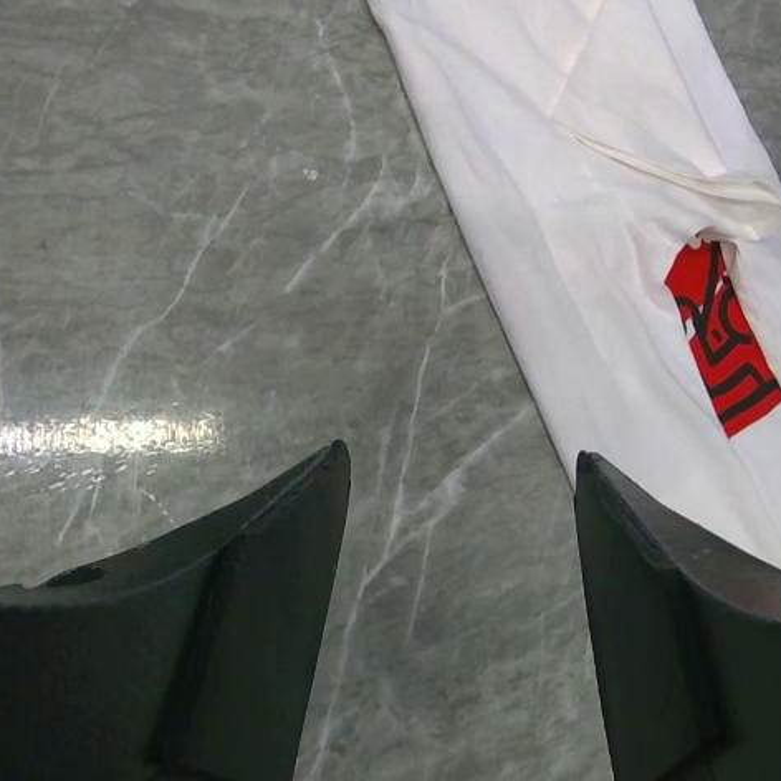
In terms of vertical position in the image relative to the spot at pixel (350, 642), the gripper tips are further up.
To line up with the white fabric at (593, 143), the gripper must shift right.
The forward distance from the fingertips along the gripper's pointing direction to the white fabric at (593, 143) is 29.8cm.
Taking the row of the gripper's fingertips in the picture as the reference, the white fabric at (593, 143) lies above it.
